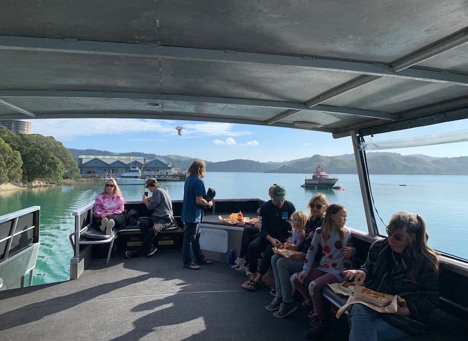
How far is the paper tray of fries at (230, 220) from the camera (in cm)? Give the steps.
Opposite edges: (218, 218), (240, 222)
Physical span ≈ 36.2 cm
Apparent span = √((240 - 218)² + (222 - 218)²) = 22 px
Focal length ≈ 300 px
Depth = focal length · physical span / apparent span = 300 · 36.2 / 22 = 493.6 cm
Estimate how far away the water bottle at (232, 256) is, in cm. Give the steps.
Opposite edges: (232, 249), (231, 266)
Physical span ≈ 26.2 cm
Apparent span = √((232 - 231)² + (266 - 249)²) = 17 px
Depth = focal length · physical span / apparent span = 300 · 26.2 / 17 = 462.4 cm
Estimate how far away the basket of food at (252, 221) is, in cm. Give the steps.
Opposite edges: (243, 221), (260, 220)
Physical span ≈ 27.4 cm
Apparent span = √((260 - 243)² + (221 - 220)²) = 17 px
Depth = focal length · physical span / apparent span = 300 · 27.4 / 17 = 483.5 cm
